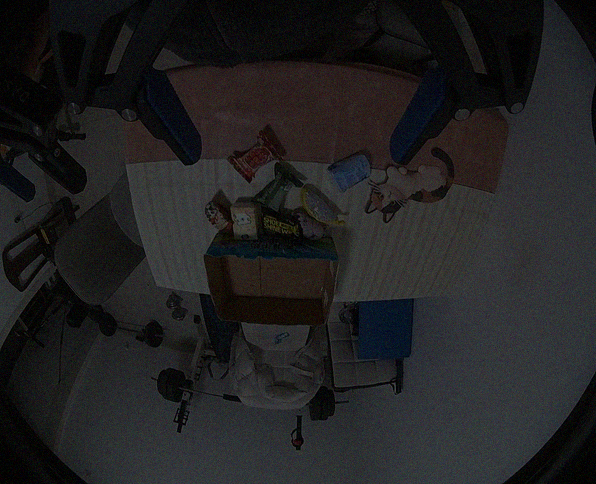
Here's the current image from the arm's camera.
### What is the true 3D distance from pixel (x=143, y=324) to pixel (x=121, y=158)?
Approximately 188 centimeters.

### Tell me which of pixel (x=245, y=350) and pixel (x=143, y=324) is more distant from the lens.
It would be pixel (x=143, y=324).

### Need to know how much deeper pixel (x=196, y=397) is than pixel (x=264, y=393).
It's 51 centimeters farther away.

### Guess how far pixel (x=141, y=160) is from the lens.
45 centimeters or so.

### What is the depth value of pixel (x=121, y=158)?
Close to 114 centimeters.

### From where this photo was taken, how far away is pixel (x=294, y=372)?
Depth: 119 centimeters.

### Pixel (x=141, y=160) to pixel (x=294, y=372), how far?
roughly 133 centimeters

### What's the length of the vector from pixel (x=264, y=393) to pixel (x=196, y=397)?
Around 110 centimeters.

